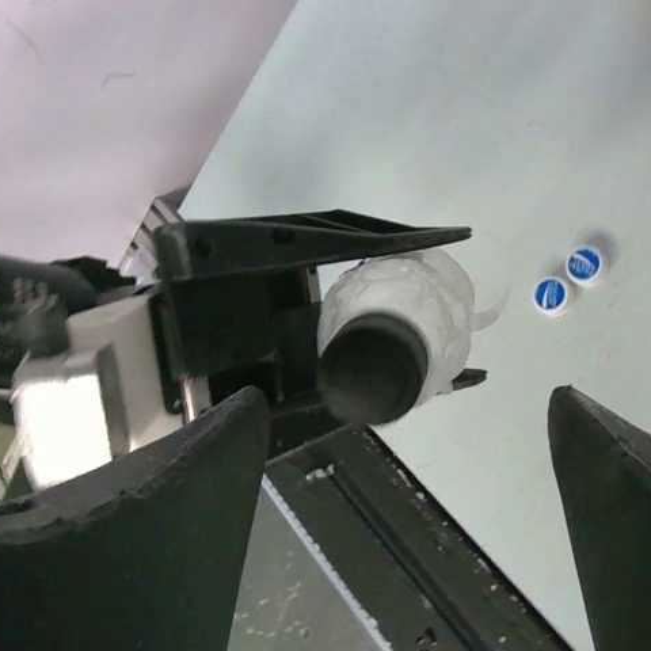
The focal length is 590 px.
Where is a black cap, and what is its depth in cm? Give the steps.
Pixel: (373, 358)
Opposite edges: (372, 313), (372, 423)
Size in the image = 423 - 313 = 110 px
True size ≈ 3.1 cm
Distance = focal length * true size / size in the image = 590 * 3.1 / 110 = 16.6 cm
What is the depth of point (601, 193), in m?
0.464
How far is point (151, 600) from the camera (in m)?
0.083
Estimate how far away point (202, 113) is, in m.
0.746
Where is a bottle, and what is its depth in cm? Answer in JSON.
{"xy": [398, 326], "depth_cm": 16.6}
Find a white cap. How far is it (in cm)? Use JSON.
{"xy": [554, 294], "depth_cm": 46.5}
